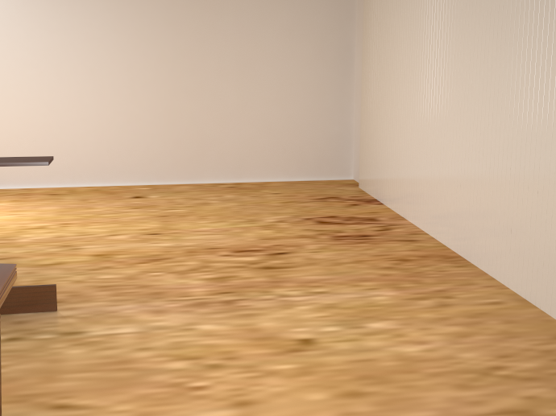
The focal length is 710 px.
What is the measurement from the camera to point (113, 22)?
681 cm

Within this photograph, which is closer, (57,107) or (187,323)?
(187,323)

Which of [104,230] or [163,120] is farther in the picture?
[163,120]

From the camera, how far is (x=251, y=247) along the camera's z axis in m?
5.00

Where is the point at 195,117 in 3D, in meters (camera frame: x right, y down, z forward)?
(-0.83, -0.91, 7.16)

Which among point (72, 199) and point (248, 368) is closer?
point (248, 368)

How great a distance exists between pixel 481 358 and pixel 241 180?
14.5 ft

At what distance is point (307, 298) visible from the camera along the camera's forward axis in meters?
4.00

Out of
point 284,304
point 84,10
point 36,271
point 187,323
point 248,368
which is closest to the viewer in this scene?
point 248,368

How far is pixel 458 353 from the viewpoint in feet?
10.9

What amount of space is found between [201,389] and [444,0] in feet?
10.8

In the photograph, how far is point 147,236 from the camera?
526 cm

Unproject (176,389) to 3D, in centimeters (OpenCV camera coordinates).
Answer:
(-42, 74, 297)

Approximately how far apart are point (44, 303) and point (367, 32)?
414cm

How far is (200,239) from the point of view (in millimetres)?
5199

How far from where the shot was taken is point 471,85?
4538mm

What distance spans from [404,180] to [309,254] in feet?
4.63

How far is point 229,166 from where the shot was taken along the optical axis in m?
7.33

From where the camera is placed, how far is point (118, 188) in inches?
275

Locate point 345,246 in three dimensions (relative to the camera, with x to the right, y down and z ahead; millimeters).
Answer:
(474, 270, 5033)

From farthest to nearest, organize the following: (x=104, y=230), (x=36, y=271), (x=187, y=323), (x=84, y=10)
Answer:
(x=84, y=10), (x=104, y=230), (x=36, y=271), (x=187, y=323)

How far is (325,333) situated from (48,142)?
4406 millimetres

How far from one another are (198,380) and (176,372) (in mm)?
129
